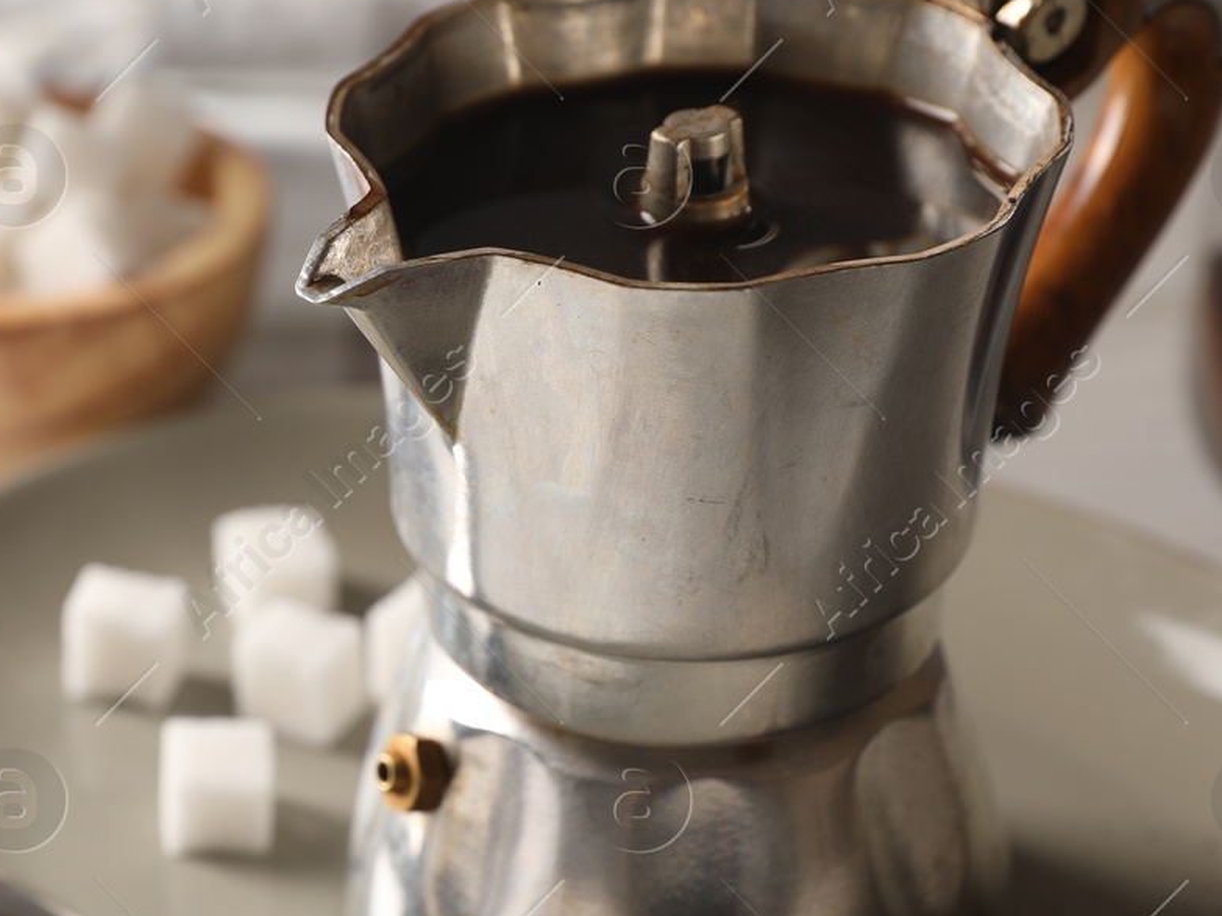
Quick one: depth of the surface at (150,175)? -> 59.8 centimeters
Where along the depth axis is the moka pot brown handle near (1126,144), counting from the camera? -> 43.2 centimeters
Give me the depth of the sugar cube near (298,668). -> 49.8 centimeters
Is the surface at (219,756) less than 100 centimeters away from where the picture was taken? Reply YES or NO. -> YES
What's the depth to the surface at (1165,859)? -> 47.2 centimeters
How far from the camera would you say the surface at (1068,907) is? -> 46.6 centimeters
